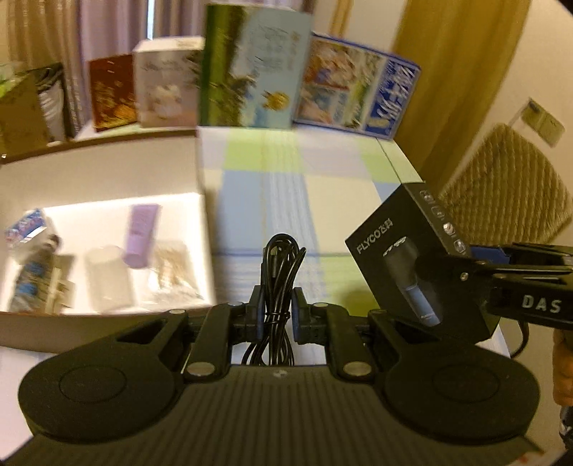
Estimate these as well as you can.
Operator: Using depth, how far is pixel (113, 146) from pixel (497, 231)?
A. 186.5cm
B. 100.3cm
C. 29.0cm
D. 53.9cm
Robot: B
Operator: what's the real distance pixel (274, 307) to pixel (414, 255)
A. 9.9cm
B. 20.8cm
Robot: A
Operator: For this photo, is pixel (218, 167) or pixel (274, 307) closer to the camera?
A. pixel (274, 307)
B. pixel (218, 167)
Robot: A
Operator: distance camera pixel (113, 146)
A. 62.0cm
B. 29.2cm
Robot: B
Operator: Given pixel (497, 231) and pixel (222, 157), return the one closer to the camera.
A. pixel (497, 231)
B. pixel (222, 157)
Robot: B
Operator: What's the spatial distance between pixel (218, 167) and pixel (432, 415)?
A. 166.8cm
B. 70.9cm
C. 46.2cm
D. 108.7cm
Robot: C
